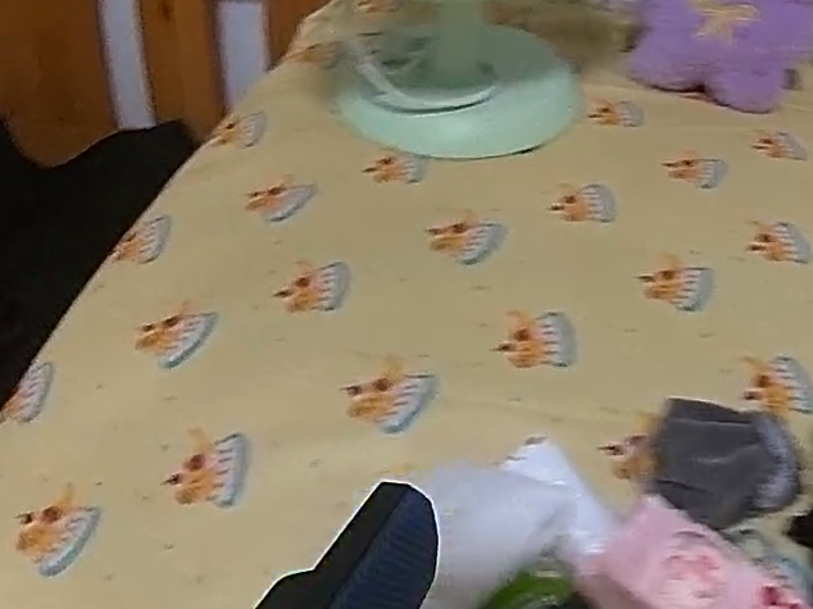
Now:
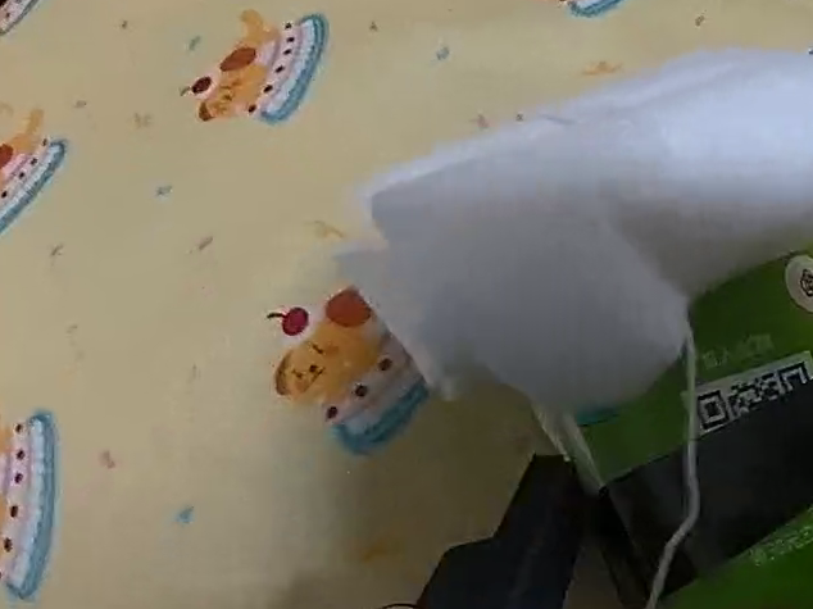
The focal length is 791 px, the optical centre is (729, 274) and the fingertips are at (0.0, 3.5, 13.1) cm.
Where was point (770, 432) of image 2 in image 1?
out of view
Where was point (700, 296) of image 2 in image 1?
out of view
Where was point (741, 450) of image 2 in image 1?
out of view
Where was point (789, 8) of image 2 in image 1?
[515, 412]
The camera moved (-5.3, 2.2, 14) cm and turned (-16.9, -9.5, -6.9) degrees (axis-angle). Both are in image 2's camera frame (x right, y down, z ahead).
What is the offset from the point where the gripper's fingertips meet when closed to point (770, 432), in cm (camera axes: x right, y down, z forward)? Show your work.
Match in image 1: out of view, so can't triangulate
Estimated depth ≈ 11.4 cm
Right of the camera = (x - centre x) × depth / focal length = (770 - 729) × 11.4 / 791 = 0.6 cm
Down from the camera = (y - centre y) × depth / focal length = (432 - 274) × 11.4 / 791 = 2.3 cm
From the fingertips = (right, down, depth) - fingertips = (0.6, 2.3, 11.4) - (0.0, 3.5, 13.1) = (0.6, -1.2, -1.7) cm
Between the fingers? maybe
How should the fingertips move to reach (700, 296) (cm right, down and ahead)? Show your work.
Match in image 1: out of view, so can't triangulate
Estimated depth ≈ 12.0 cm
Right of the camera = (x - centre x) × depth / focal length = (700 - 729) × 12.0 / 791 = -0.4 cm
Down from the camera = (y - centre y) × depth / focal length = (296 - 274) × 12.0 / 791 = 0.3 cm
From the fingertips = (right, down, depth) - fingertips = (-0.4, 0.3, 12.0) - (0.0, 3.5, 13.1) = (-0.4, -3.2, -1.1) cm
Between the fingers? no
